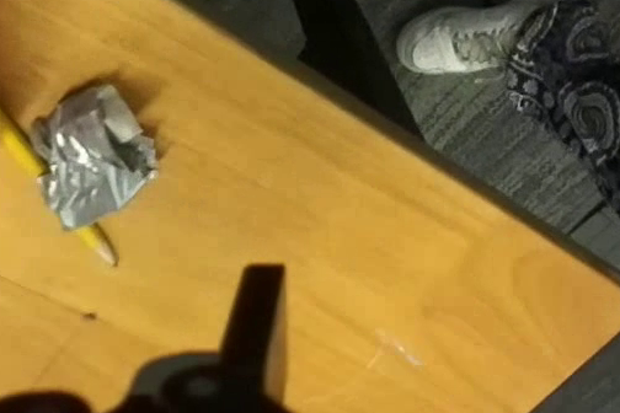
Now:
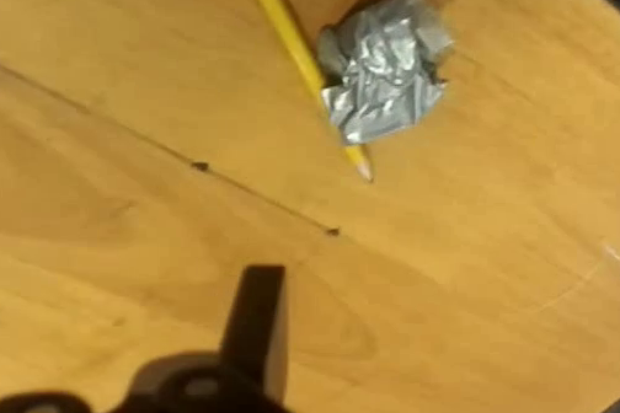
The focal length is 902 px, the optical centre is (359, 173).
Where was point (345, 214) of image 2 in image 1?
[96, 298]
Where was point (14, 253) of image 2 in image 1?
out of view
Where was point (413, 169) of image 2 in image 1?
[159, 254]
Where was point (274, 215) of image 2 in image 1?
[25, 299]
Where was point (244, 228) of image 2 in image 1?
out of view
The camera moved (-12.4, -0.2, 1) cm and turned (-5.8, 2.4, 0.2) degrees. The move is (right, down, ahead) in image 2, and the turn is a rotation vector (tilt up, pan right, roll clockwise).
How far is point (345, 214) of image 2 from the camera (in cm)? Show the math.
Match in image 1: (96, 298)
Lens distortion: small
With the camera's turn undone = (96, 298) rotated by (5.8, -2.4, -0.2) degrees = (57, 208)
Parallax in x = 57 − 345 = -288 px
Pixels from centre = 57 − 359 = -302 px
Depth = (focal length × move right − pixels from centre × move ahead) ÷ parallax = (902 × (-12.4) − (-302) × 1) ÷ (-288) = (-11184.8 − (-302)) ÷ (-288) = -10882.8 ÷ (-288) = 37.8 cm
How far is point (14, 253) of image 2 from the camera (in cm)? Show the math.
Match in image 1: out of view, so can't triangulate
Depth by eye ≈ 35.7 cm
